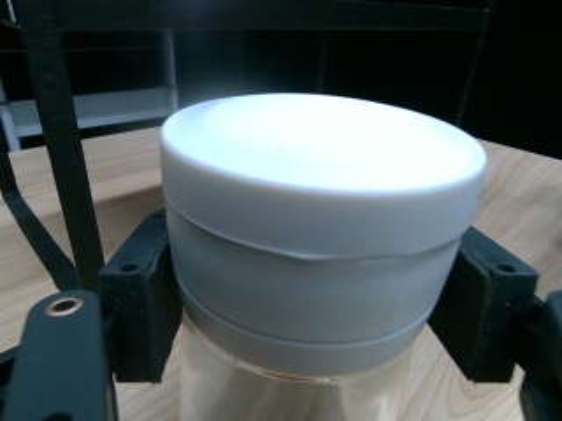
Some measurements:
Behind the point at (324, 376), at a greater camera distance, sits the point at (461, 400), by 7.1 cm.
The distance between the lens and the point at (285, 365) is 7.0 cm.
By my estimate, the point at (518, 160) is 41.5 cm from the camera.
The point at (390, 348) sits 7.3 cm from the camera.
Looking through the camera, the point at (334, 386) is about 7.3 cm away.
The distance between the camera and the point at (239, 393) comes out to 7.4 cm.
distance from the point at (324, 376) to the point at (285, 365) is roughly 0.8 cm
